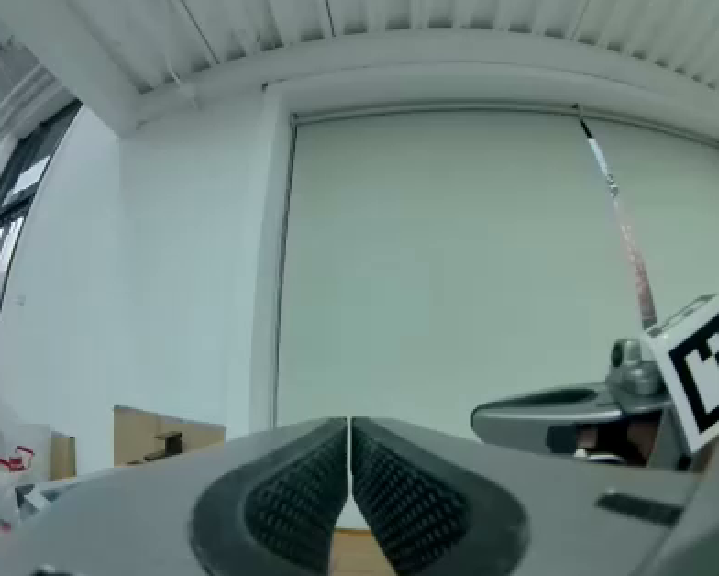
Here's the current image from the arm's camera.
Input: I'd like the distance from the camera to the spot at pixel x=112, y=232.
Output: Estimated at 1.211m.
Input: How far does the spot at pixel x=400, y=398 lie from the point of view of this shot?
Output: 1.007m, roughly.
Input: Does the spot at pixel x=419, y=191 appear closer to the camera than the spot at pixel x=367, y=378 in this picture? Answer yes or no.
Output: no
